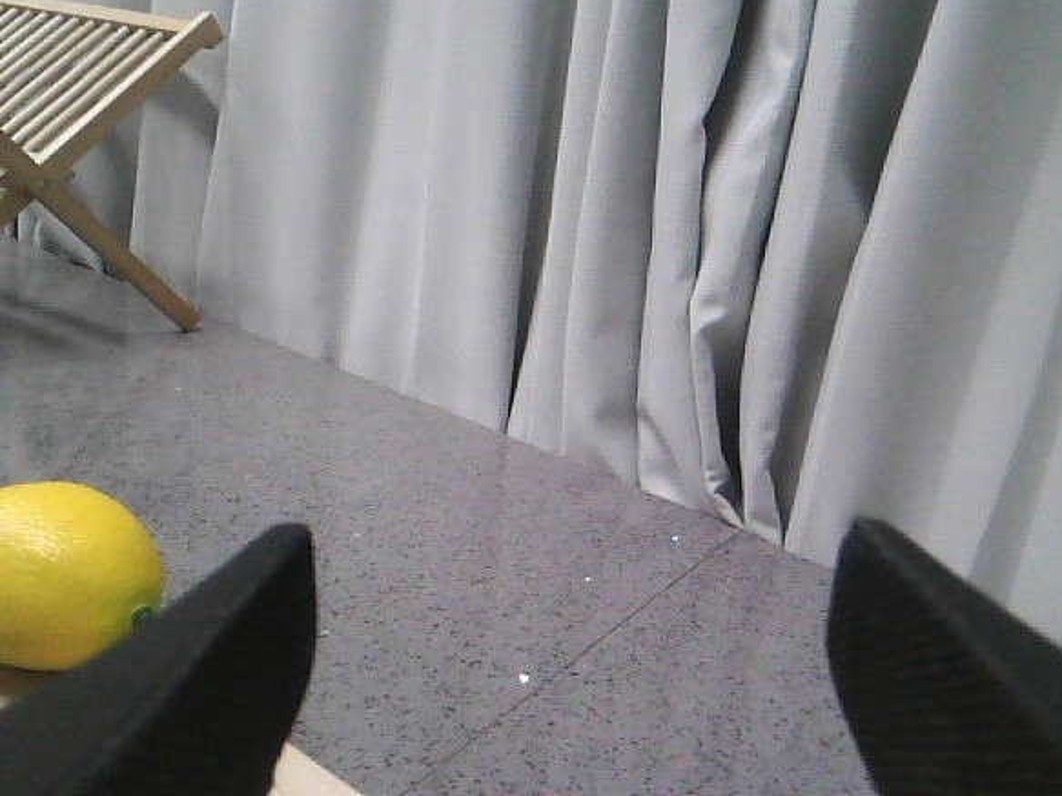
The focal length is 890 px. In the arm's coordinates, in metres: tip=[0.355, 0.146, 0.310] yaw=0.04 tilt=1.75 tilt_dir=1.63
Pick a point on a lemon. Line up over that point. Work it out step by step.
Lemon: at (82, 572)
Spot straight below the gripper: below the image
Error right in the image: about -0.160 m
Error up in the image: about 0.179 m
Image right, in the arm's axes = (cos(yaw), sin(yaw)) = (cos(0.04), sin(0.04)) = (0.999, 0.040)
Image up, in the arm's axes = (-sin(yaw), cos(yaw)) = (-0.040, 0.999)
Move = error right * image right + error up * image up = -0.160 * (0.999, 0.040) + 0.179 * (-0.040, 0.999) = (-0.167, 0.172) m
New position = tip + move = (0.355, 0.146) + (-0.167, 0.172) = (0.188, 0.318) m
Length of the move = sqrt((-0.167)^2 + 0.172^2) = 0.240 m
Lined up before the move (within 0.02 m)? 0.240 >= 0.02, so no
